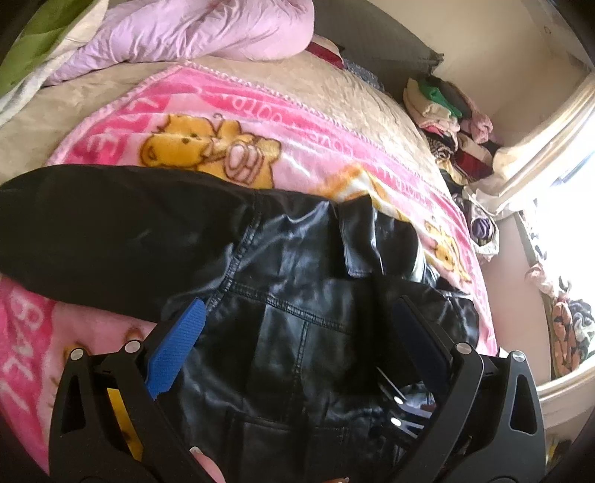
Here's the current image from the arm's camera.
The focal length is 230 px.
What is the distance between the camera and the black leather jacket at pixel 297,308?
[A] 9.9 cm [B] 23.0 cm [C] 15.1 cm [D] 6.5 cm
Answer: B
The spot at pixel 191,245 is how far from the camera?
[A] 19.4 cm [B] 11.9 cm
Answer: A
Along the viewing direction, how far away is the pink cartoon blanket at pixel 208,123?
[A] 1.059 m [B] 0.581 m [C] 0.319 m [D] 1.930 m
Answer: C
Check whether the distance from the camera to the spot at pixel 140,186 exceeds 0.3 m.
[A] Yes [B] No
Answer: B
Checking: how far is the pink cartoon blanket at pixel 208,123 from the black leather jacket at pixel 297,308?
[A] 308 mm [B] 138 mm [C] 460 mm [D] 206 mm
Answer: A
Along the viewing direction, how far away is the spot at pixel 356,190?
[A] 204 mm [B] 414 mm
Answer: B
